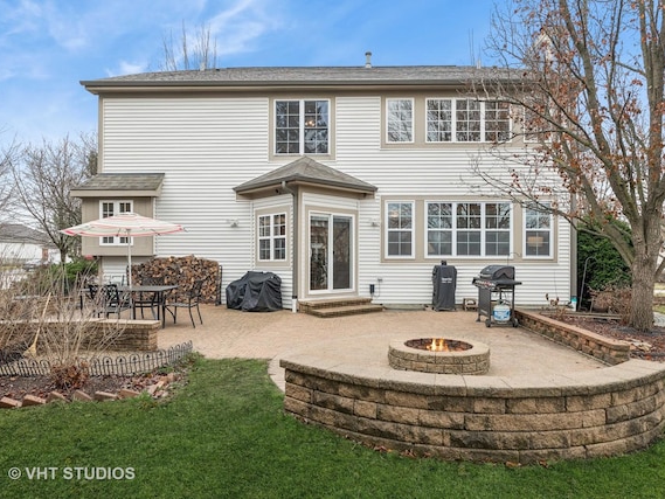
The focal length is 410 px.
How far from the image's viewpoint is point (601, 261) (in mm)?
10896

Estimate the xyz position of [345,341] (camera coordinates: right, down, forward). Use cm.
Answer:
(19, 130, 583)

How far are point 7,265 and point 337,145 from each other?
7.68 meters

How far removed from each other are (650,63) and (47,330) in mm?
9975

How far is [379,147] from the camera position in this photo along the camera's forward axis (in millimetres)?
11151

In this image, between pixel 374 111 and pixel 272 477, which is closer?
pixel 272 477

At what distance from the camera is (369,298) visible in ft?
35.8

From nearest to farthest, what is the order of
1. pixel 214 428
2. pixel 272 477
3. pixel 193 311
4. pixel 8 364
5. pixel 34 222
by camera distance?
1. pixel 272 477
2. pixel 214 428
3. pixel 8 364
4. pixel 193 311
5. pixel 34 222

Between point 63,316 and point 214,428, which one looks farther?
point 63,316

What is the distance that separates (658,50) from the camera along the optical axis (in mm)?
6585

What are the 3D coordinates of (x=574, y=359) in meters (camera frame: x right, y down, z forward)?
(3.06, 1.39, 5.15)

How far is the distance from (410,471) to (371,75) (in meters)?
11.6

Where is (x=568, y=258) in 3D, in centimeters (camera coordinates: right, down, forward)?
(628, 25, 1084)

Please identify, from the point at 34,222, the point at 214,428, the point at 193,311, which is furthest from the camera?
the point at 34,222

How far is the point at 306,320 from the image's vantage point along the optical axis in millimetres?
8805

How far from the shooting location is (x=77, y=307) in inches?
253

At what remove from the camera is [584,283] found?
11.1 m

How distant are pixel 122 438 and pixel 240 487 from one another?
1.22m

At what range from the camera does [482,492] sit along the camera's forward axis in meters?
2.55

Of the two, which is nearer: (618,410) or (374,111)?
(618,410)

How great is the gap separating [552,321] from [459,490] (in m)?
4.85

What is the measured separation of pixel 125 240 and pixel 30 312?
20.2 ft

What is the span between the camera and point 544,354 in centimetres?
535
